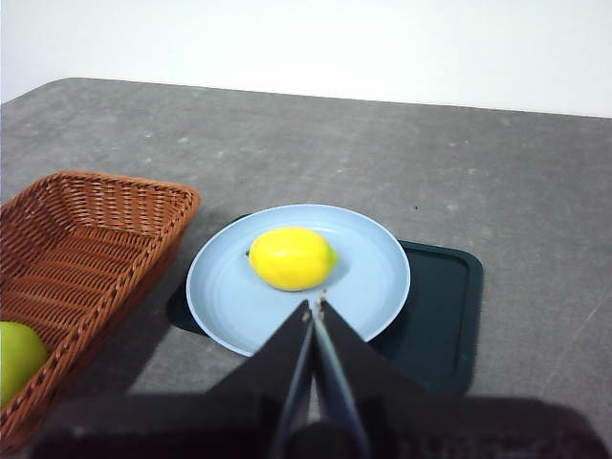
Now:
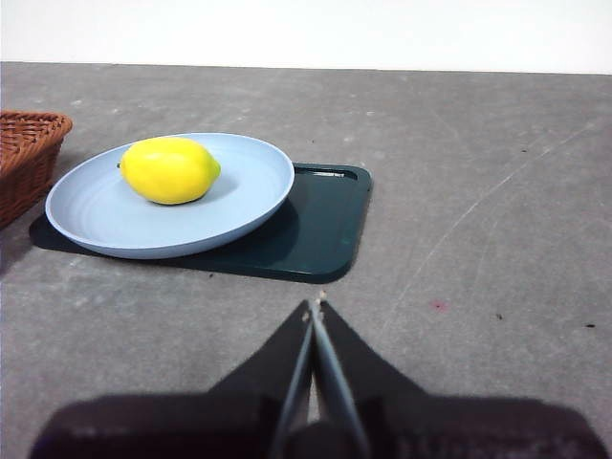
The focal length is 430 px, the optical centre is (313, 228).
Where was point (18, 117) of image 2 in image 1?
[150, 187]
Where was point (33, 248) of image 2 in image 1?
[172, 327]
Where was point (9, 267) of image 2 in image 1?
[153, 348]
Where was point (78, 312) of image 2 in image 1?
hidden
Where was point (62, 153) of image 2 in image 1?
hidden
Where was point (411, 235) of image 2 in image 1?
[529, 348]
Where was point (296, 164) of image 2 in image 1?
[404, 244]
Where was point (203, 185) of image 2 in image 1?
[322, 275]
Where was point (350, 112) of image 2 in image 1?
[451, 168]
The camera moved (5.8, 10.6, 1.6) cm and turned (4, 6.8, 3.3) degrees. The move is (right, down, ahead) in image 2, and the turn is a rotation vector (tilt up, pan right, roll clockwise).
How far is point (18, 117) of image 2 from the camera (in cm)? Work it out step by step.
Match in image 1: (150, 187)
Lens distortion: small
Corrected for the turn = (150, 187) rotated by (-4, -6.8, -3.3) degrees = (88, 227)
Disparity in y = 227 − 117 = 110 px
Pixels from centre = 227 − 228 = -1 px
Depth = (focal length × move down − pixels from centre × move ahead) / disparity = (430 × 10.6 − (-1) × 1.6) / 110 = (4558 − (-1.6)) / 110 = 4559.6 / 110 = 41.5 cm
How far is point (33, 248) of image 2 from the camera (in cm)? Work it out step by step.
Match in image 1: (172, 327)
Lens distortion: small
Corrected for the turn = (172, 327) rotated by (-4, -6.8, -3.3) degrees = (117, 375)
Disparity in y = 375 − 248 = 127 px
Pixels from centre = 375 − 228 = 147 px
Depth = (focal length × move down − pixels from centre × move ahead) / disparity = (430 × 10.6 − 147 × 1.6) / 127 = (4558 − 235.2) / 127 = 4322.8 / 127 = 34.0 cm
